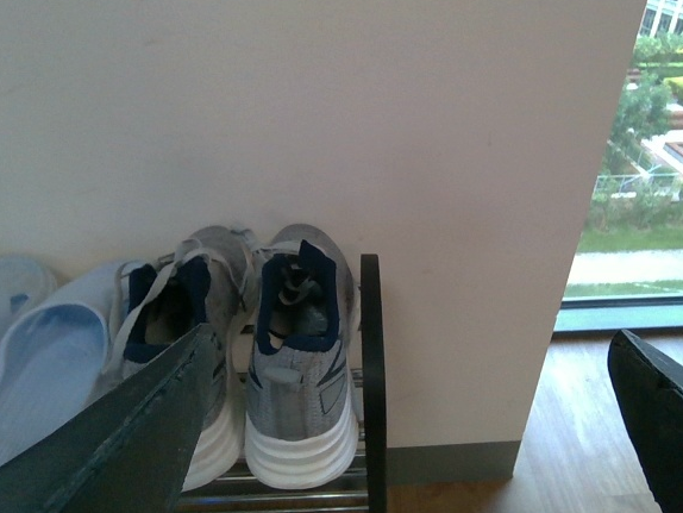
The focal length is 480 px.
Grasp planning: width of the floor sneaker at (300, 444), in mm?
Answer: 69 mm.
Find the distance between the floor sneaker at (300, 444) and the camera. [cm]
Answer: 34.3 cm.
